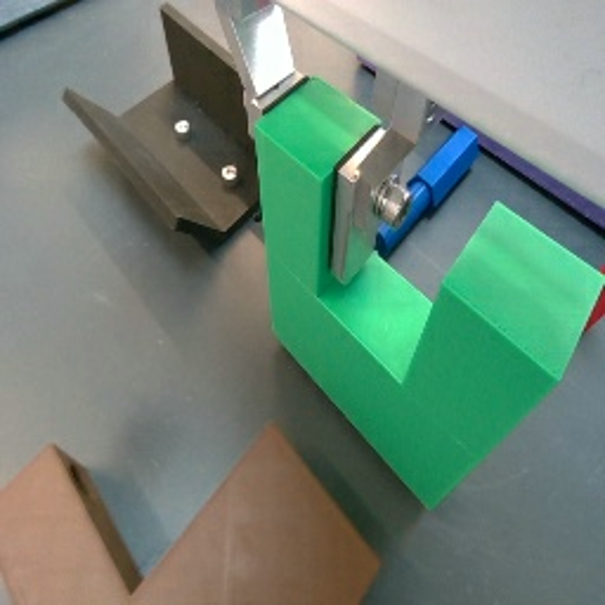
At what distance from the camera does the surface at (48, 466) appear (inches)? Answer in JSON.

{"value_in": 5.8}

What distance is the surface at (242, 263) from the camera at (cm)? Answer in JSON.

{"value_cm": 22.8}

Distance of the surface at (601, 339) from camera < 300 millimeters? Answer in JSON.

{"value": true}

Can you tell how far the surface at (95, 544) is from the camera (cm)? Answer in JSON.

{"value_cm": 13.7}

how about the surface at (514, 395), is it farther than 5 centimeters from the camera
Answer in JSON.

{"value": true}

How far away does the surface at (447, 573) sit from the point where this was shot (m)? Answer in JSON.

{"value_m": 0.162}

